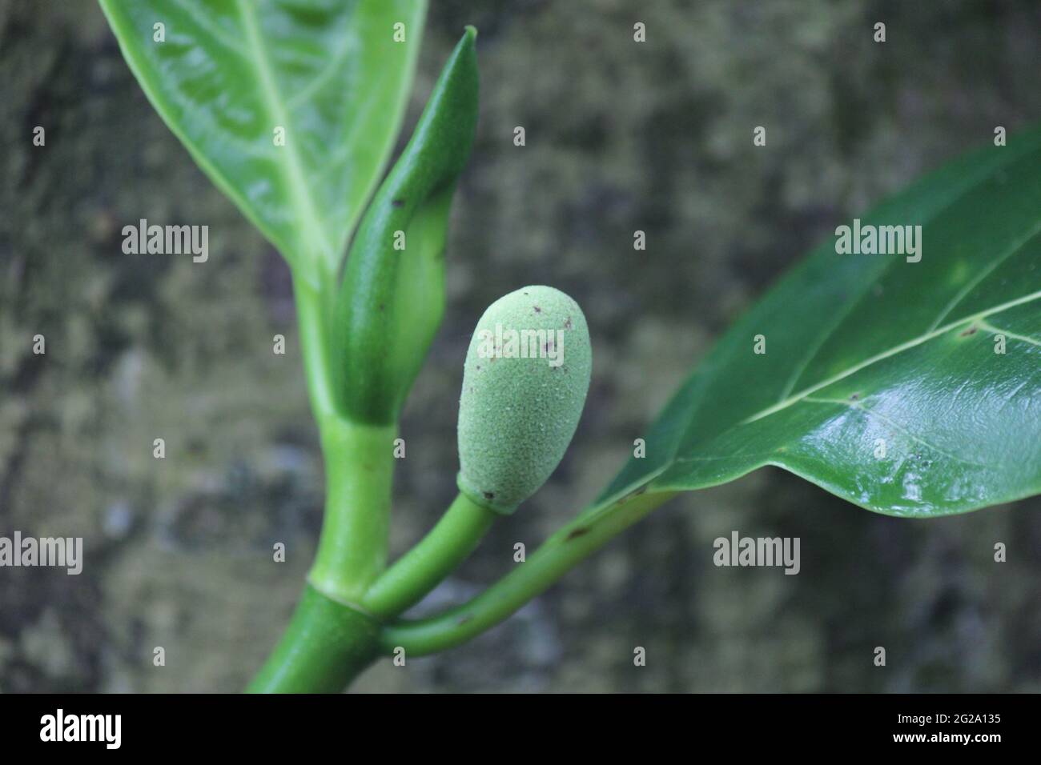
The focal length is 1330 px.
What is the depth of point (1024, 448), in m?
0.165
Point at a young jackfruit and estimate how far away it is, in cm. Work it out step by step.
Position in the image: (520, 394)
Edges: (493, 509), (548, 288)
Size in pixels = sqrt((548 - 493)**2 + (509 - 288)**2) = 228 px
Physical size ~ 2.9 cm
Distance from the camera = focal length * physical size / size in pixels = 1330 * 2.9 / 228 = 16.9 cm
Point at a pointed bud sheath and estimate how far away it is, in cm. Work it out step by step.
Position in the image: (404, 255)
Edges: (354, 421), (469, 27)
Size in pixels = sqrt((469 - 354)**2 + (421 - 27)**2) = 410 px
Physical size ~ 5.7 cm
Distance from the camera = focal length * physical size / size in pixels = 1330 * 5.7 / 410 = 18.5 cm
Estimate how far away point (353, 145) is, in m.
0.237
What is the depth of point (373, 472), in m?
0.195
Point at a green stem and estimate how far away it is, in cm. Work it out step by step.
Position in the image: (520, 580)
Edges: (384, 650), (673, 492)
Size in pixels = sqrt((673 - 384)**2 + (650 - 492)**2) = 329 px
Physical size ~ 4.7 cm
Distance from the camera = focal length * physical size / size in pixels = 1330 * 4.7 / 329 = 19.0 cm
